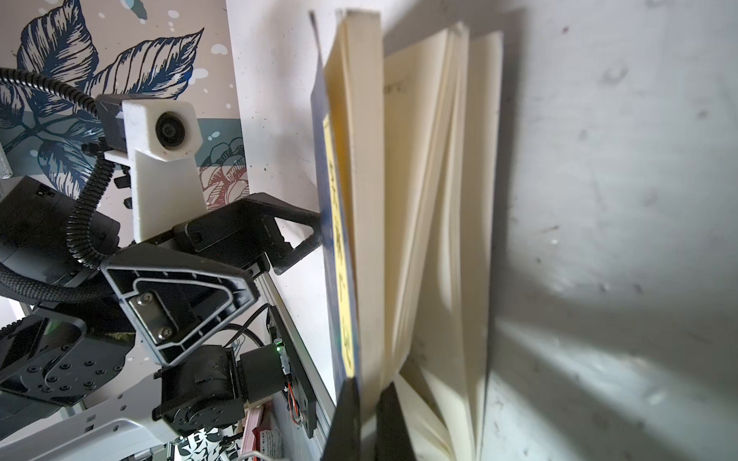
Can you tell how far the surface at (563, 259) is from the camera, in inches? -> 2.7 in
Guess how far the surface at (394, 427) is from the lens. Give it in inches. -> 2.8 in
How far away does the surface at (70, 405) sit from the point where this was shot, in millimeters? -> 225 mm
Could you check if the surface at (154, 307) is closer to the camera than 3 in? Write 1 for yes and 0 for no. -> 0
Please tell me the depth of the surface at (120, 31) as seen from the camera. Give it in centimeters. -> 45.3 cm
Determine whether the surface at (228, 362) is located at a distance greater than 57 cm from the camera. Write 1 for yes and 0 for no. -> 0
